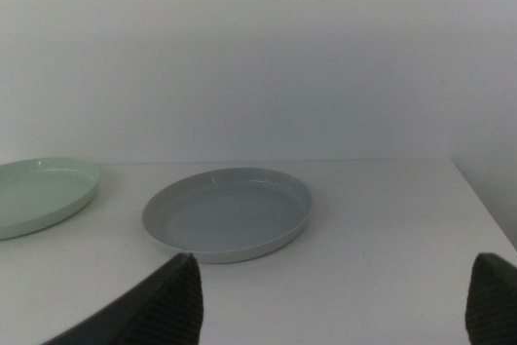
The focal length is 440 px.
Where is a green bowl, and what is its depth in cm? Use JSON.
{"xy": [40, 193], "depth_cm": 57.7}
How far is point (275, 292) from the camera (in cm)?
38.9
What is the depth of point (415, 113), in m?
0.625
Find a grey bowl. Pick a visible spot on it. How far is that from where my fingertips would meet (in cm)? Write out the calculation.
Where the fingertips would meet: pixel (332, 290), depth ≈ 11.9 cm
Grey bowl: pixel (229, 213), depth ≈ 51.2 cm
Forward = object depth - fingertip depth = 51.2 - 11.9 = 39.3 cm
Right of the fingertips ≈ -9.6 cm
Down from the fingertips ≈ 1.7 cm
Straight-line distance = √(forward² + right² + down²) = √(39.3² + (-9.6)² + 1.7²) = 40.5 cm
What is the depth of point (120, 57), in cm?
58.6
